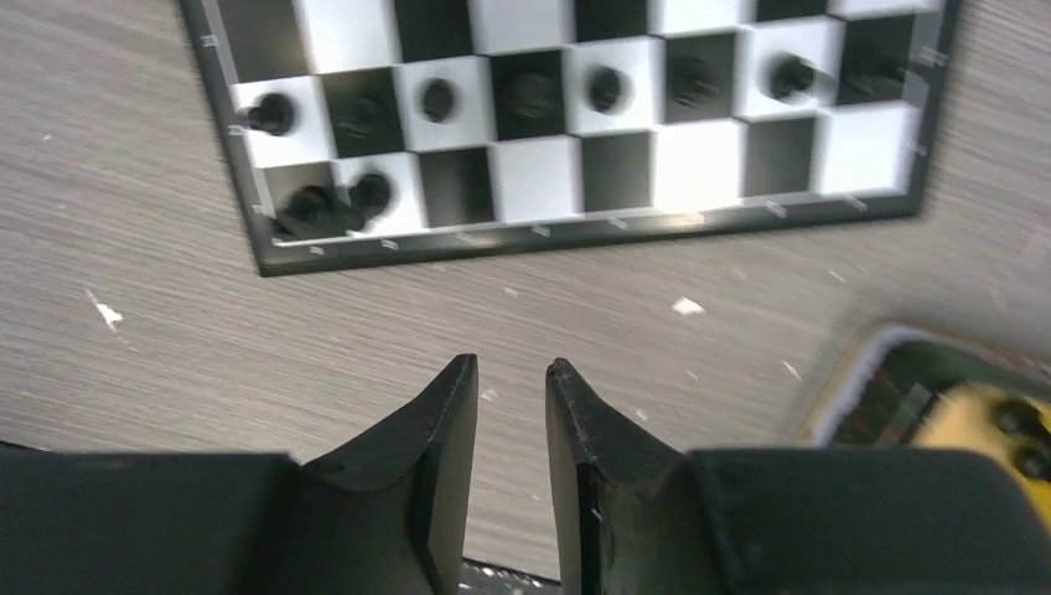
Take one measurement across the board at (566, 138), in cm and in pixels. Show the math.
Real span: about 27.7 cm
Edges: (221, 138), (935, 138)
Span in the image = 935 - 221 = 714 px
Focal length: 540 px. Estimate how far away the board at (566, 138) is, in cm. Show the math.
Depth = focal length * real span / span in the image = 540 * 27.7 / 714 = 20.9 cm
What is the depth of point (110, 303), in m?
0.26
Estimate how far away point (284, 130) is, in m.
0.20
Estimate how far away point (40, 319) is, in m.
0.26
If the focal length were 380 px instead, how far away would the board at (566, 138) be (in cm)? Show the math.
Depth = focal length * real span / span in the image = 380 * 27.7 / 714 = 14.7 cm
